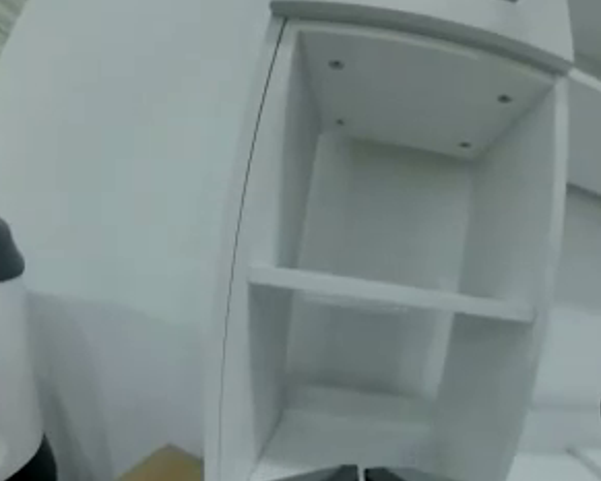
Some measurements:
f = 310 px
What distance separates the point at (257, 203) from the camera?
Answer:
0.285 meters
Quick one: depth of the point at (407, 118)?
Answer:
0.412 meters
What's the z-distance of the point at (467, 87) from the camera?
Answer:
0.311 meters
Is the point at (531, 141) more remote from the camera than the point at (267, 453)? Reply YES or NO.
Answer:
NO
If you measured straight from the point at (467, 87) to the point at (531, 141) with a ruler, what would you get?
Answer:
0.091 meters
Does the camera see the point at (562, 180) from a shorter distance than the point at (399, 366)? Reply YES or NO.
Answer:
YES
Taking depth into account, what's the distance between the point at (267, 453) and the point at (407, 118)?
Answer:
0.492 meters
